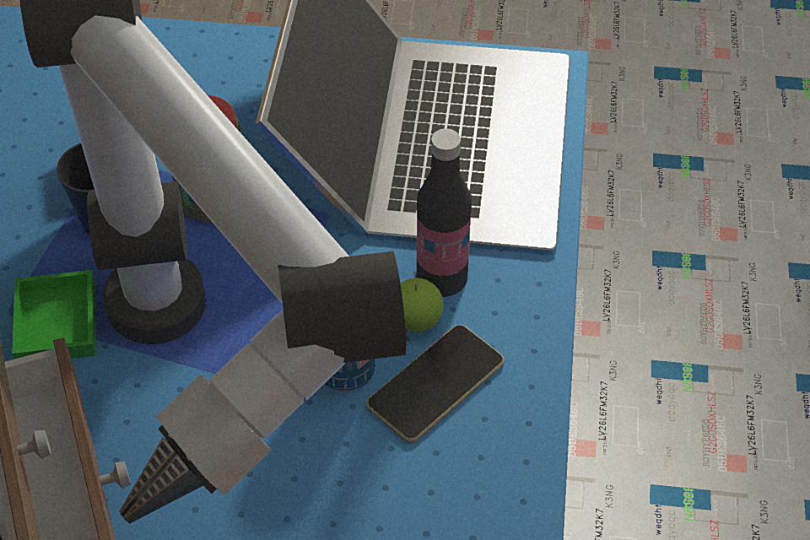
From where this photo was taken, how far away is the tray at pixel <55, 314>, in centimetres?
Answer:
159 centimeters
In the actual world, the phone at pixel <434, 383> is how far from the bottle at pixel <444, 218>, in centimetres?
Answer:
18 centimeters
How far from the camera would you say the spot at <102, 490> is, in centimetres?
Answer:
139 centimeters
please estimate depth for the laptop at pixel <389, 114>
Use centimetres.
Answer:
178 centimeters
